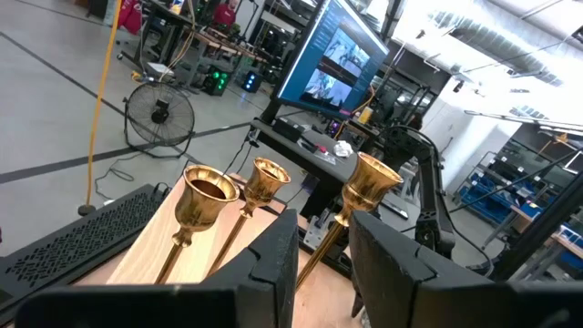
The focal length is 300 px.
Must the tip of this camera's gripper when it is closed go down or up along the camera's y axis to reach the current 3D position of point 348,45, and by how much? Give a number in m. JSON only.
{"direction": "up", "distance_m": 0.492}

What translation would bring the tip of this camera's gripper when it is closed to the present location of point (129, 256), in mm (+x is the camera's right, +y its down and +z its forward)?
(-194, 81, 219)

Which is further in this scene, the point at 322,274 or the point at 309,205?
the point at 309,205

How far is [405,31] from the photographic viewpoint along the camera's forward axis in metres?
4.902

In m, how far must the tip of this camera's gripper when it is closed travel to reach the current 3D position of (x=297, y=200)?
2.918

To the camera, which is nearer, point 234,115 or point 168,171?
point 168,171

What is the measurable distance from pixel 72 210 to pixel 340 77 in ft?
5.110

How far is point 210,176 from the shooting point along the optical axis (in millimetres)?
164

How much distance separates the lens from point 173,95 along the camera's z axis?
7.926ft

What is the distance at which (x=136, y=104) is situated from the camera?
2.374m

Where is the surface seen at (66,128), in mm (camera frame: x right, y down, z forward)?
(-1689, -291, 2176)

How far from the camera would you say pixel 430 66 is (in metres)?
5.215

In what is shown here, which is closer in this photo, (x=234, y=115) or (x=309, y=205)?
(x=309, y=205)

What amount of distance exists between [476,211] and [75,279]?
21.053ft

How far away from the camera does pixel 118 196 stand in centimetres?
184.5

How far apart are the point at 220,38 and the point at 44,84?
2.666 meters

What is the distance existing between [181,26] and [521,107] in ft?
17.253

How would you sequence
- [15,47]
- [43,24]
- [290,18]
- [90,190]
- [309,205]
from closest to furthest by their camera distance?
[309,205] < [90,190] < [15,47] < [43,24] < [290,18]

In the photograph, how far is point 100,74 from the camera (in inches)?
130.27

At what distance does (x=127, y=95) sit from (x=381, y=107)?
11.976 feet

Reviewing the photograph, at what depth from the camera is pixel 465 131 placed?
5.147m

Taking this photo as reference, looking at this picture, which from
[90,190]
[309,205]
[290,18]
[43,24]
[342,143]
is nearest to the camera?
[309,205]

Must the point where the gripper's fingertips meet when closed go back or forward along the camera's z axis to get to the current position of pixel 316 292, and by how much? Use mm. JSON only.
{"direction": "forward", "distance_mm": 566}

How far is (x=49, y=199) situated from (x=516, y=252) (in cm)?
202.7

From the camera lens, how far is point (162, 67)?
366.6 centimetres

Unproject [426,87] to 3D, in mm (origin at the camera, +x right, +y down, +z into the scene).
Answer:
(2293, -1365, 5066)

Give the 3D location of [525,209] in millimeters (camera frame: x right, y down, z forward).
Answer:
(3646, 662, 4604)
